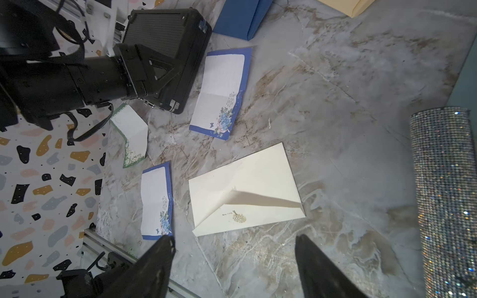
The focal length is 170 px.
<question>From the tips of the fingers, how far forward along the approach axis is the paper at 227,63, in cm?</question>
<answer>The paper at 227,63 is 32.8 cm ahead.</answer>
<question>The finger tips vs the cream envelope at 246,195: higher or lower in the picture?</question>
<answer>The finger tips are lower in the picture.</answer>
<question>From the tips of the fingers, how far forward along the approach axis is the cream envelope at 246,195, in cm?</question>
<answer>The cream envelope at 246,195 is 16.5 cm ahead.</answer>
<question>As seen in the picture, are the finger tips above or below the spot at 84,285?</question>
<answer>In the picture, the finger tips are above the spot at 84,285.</answer>
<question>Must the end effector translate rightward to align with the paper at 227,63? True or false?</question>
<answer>false</answer>
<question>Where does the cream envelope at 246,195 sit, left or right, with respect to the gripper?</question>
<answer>Right!</answer>
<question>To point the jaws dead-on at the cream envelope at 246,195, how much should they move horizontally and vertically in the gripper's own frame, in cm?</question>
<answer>Go 1.7 cm to the right and 11.1 cm down.</answer>
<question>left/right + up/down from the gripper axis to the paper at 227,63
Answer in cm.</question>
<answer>The sideways and vertical offset from the gripper's axis to the paper at 227,63 is 1.9 cm to the left and 7.9 cm up.</answer>
